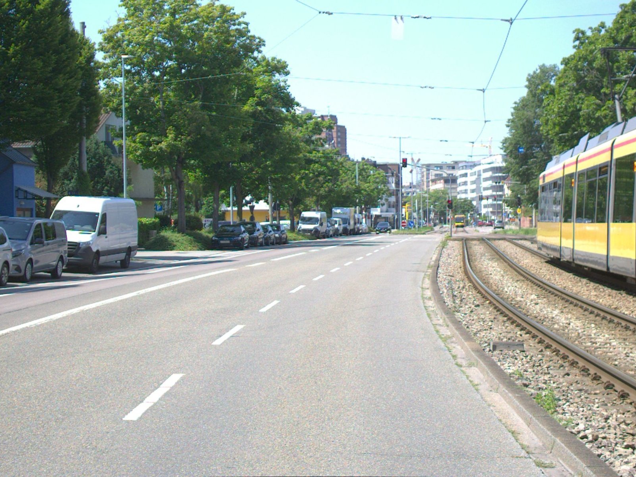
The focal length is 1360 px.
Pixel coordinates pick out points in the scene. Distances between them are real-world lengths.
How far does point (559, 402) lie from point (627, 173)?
1759 centimetres

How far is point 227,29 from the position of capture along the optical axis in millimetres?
76116

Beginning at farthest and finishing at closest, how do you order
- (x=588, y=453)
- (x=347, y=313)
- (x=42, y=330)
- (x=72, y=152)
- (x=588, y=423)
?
(x=72, y=152), (x=347, y=313), (x=42, y=330), (x=588, y=423), (x=588, y=453)

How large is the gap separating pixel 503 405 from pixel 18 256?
2783cm

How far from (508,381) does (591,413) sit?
168 centimetres

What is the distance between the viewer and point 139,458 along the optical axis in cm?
866

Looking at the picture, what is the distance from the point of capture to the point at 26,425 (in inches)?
387

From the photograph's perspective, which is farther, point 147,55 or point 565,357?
point 147,55

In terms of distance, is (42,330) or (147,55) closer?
(42,330)

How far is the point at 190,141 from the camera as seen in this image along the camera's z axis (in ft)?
247

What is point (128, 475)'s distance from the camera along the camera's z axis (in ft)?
26.5

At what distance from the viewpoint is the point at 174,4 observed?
77817 millimetres

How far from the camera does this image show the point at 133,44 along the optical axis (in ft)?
247

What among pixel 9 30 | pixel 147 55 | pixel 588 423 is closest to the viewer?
pixel 588 423

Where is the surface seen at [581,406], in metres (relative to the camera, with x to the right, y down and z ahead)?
(2.16, 1.37, 11.18)

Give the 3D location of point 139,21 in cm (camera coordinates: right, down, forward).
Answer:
(-1004, -1214, 7642)

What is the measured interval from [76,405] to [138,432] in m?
1.52

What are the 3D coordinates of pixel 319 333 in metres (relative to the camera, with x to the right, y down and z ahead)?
(0.02, 1.24, 17.92)

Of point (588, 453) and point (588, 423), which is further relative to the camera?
point (588, 423)

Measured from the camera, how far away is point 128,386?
1218 centimetres

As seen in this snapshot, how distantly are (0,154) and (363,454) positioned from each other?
49.5 m

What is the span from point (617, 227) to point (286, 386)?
17.1 meters

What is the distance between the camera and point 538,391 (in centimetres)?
1187
